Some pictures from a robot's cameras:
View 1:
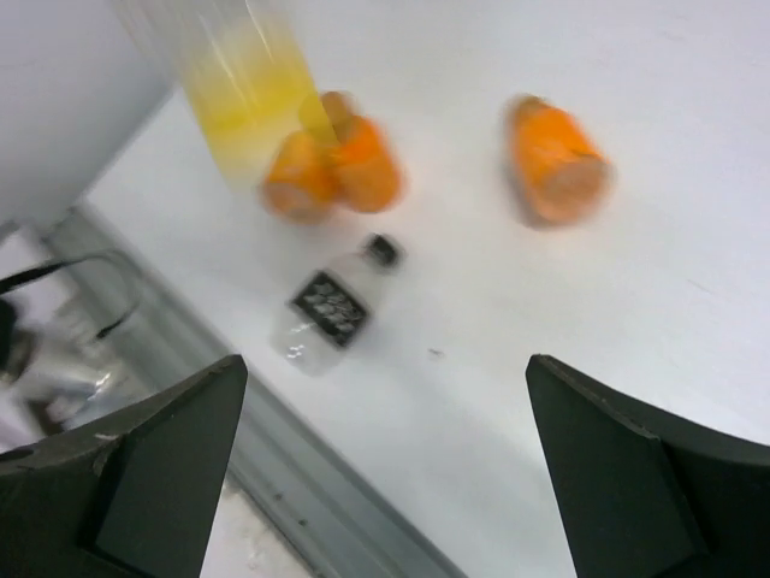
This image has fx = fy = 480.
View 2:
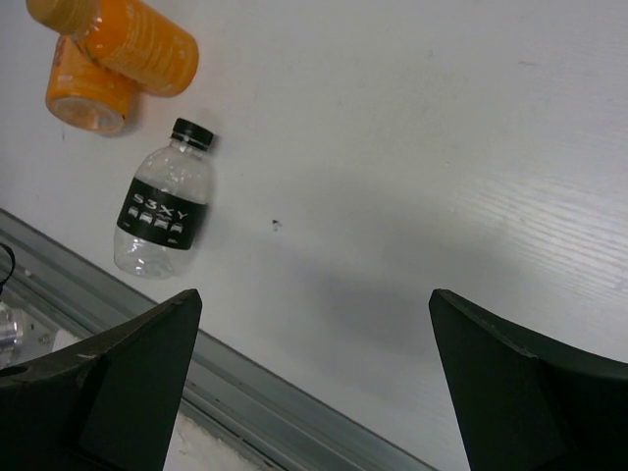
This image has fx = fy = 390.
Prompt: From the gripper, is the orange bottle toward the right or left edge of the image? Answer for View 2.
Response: left

